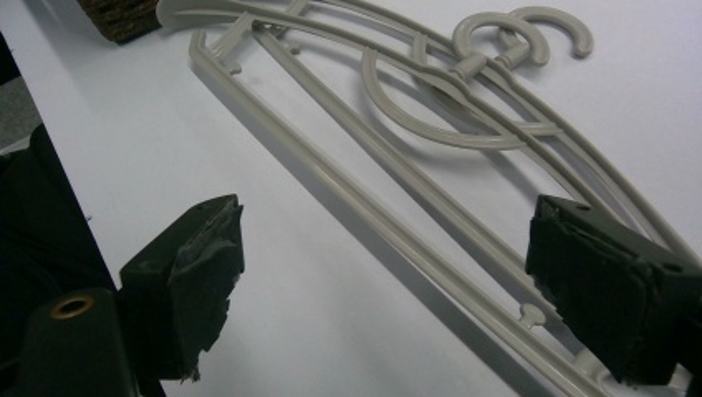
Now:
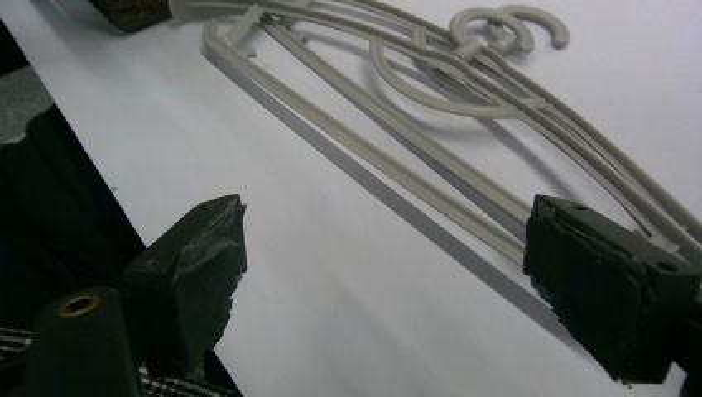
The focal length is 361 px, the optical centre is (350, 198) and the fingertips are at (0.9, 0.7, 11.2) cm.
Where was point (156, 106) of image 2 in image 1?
[139, 126]
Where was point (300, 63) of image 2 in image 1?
[289, 78]
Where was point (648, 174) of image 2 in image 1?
[660, 215]
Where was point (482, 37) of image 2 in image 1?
[491, 45]
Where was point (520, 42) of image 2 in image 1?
[533, 54]
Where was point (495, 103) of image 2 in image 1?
[496, 131]
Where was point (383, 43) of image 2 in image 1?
[377, 57]
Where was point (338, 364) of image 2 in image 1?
out of view
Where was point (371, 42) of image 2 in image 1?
[364, 56]
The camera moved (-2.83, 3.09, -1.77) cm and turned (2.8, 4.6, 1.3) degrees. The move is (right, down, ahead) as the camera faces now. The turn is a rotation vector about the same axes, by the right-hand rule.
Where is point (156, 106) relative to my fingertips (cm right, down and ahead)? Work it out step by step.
Same point in image 1: (139, 126)
Lens distortion: small
Without the rotation = (139, 126) rotated by (-2.8, -4.6, -1.3) degrees = (99, 146)
Shift in x = 99 - 156 = -57 px
Pixels from centre = 99 - 350 = -251 px
Depth = (focal length * move right - pixels from centre * move ahead) / shift = (361 * (-2.83) - (-251) * (-1.77)) / (-57) = (-1021.63 - 444.27) / (-57) = -1465.9 / (-57) = 25.7 cm
Right of the camera = (x - centre x) * depth / focal length = (156 - 350) * 25.7 / 361 = -13.8 cm
Down from the camera = (y - centre y) * depth / focal length = (106 - 198) * 25.7 / 361 = -6.5 cm
From the fingertips = (right, down, depth) - fingertips = (-13.8, -6.5, 25.7) - (0.9, 0.7, 11.2) = (-14.7, -7.2, 14.5) cm
Between the fingers? no
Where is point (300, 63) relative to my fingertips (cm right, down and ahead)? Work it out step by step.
Same point in image 1: (289, 78)
Lens distortion: small
Without the rotation = (289, 78) rotated by (-2.8, -4.6, -1.3) degrees = (257, 97)
Shift in x = 257 - 300 = -43 px
Pixels from centre = 257 - 350 = -93 px
Depth = (focal length * move right - pixels from centre * move ahead) / shift = (361 * (-2.83) - (-93) * (-1.77)) / (-43) = (-1021.63 - 164.61) / (-43) = -1186.24 / (-43) = 27.6 cm
Right of the camera = (x - centre x) * depth / focal length = (300 - 350) * 27.6 / 361 = -3.8 cm
Down from the camera = (y - centre y) * depth / focal length = (63 - 198) * 27.6 / 361 = -10.3 cm
From the fingertips = (right, down, depth) - fingertips = (-3.8, -10.3, 27.6) - (0.9, 0.7, 11.2) = (-4.7, -11.0, 16.4) cm
Between the fingers? no
